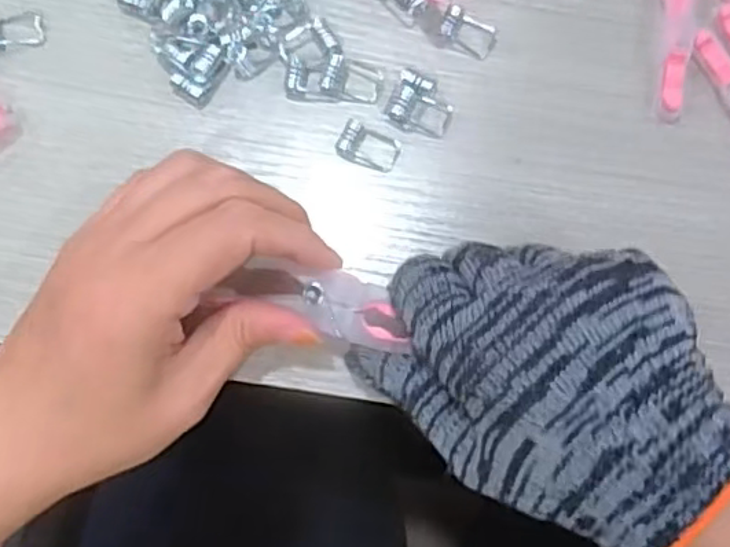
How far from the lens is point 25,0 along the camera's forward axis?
1.071 ft

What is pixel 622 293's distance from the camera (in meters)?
0.24

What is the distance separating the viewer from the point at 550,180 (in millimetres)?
306

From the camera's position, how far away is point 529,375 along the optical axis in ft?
0.75

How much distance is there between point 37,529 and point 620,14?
553 mm

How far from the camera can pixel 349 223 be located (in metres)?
0.30

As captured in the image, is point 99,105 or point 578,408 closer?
point 578,408

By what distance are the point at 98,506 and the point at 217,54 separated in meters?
0.33

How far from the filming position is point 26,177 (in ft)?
1.03

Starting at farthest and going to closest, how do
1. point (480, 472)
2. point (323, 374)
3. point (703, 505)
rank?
1. point (323, 374)
2. point (480, 472)
3. point (703, 505)

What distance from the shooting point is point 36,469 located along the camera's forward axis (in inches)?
9.99

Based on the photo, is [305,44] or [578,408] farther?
[305,44]

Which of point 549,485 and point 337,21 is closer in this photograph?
point 549,485

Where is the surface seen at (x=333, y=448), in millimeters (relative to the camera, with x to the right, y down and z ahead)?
(-19, 113, 509)

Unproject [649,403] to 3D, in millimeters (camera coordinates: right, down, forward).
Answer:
(86, 39, 230)

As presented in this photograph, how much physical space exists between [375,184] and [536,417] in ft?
0.39

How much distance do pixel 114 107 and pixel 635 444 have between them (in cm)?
23.2

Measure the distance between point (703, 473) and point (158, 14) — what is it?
0.26m

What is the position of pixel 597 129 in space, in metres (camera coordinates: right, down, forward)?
(0.095, -0.058, 0.311)

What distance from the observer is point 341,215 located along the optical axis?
0.30 meters

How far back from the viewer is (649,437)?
0.23 metres

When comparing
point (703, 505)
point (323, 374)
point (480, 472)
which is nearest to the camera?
point (703, 505)

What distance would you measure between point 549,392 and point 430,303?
0.05m
